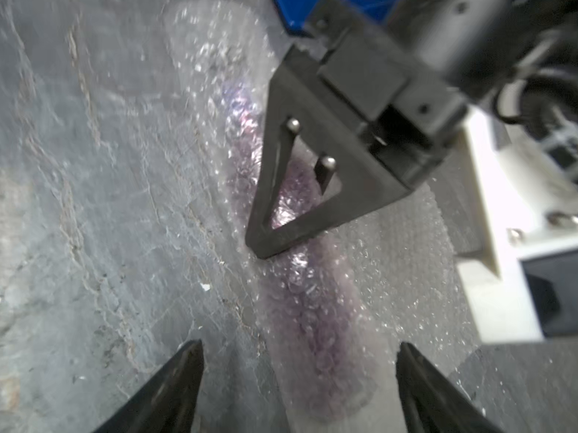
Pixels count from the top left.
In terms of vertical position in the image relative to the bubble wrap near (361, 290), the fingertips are further down.
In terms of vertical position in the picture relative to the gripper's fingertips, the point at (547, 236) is further up.
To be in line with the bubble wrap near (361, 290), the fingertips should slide 2 in right.
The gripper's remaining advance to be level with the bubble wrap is 4 in.
